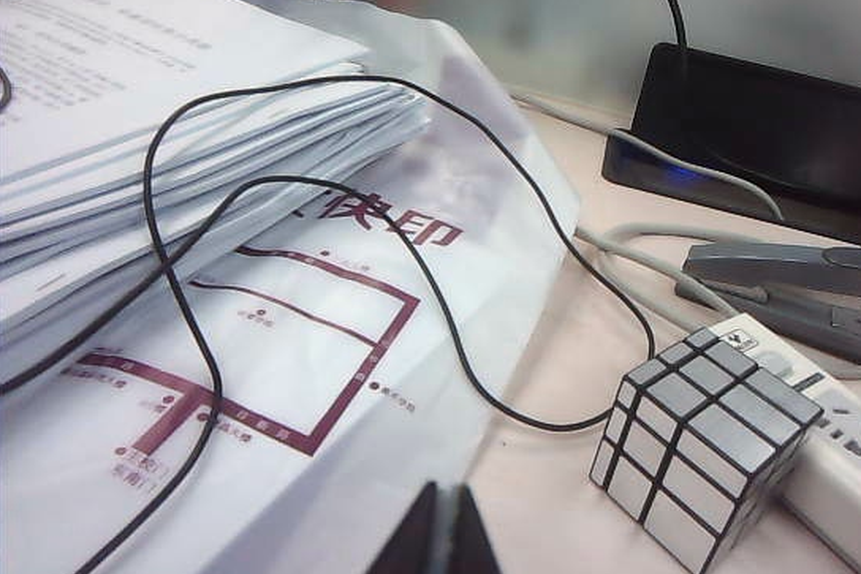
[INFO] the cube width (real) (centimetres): 7.0
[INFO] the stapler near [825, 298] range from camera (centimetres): 40.4
